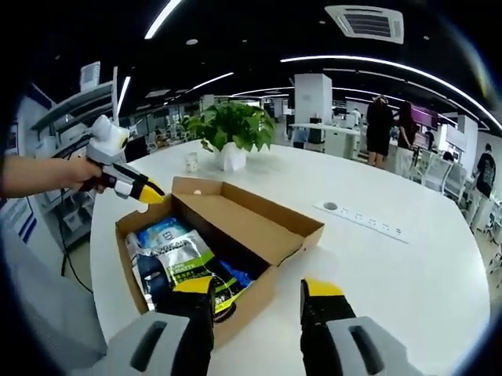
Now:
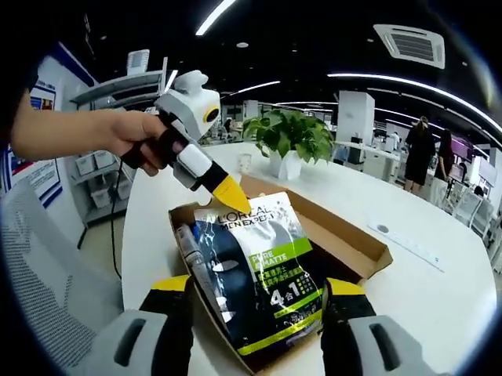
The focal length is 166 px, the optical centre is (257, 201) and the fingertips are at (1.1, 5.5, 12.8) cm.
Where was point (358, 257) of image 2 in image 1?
[288, 238]
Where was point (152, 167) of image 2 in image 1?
[98, 189]
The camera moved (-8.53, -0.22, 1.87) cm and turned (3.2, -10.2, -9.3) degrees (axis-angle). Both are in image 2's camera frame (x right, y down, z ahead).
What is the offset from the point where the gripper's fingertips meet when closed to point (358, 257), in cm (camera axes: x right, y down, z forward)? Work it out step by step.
Same point in image 1: (288, 238)
Lens distortion: too large to triangulate
Depth ≈ 25.1 cm
Right of the camera ≈ 18.4 cm
Down from the camera ≈ 10.2 cm
Offset = (right, down, depth) - fingertips = (18.4, 10.2, 25.1) - (1.1, 5.5, 12.8) = (17.3, 4.7, 12.3) cm
Would the fingertips close on that exact spot? no
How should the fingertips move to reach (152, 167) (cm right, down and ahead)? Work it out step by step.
Same point in image 1: (98, 189)
Lens distortion: too large to triangulate
Depth ≈ 18.5 cm
Right of the camera ≈ -13.8 cm
Down from the camera ≈ -4.6 cm
Offset = (right, down, depth) - fingertips = (-13.8, -4.6, 18.5) - (1.1, 5.5, 12.8) = (-14.9, -10.1, 5.7) cm
Would the fingertips close on that exact spot? no
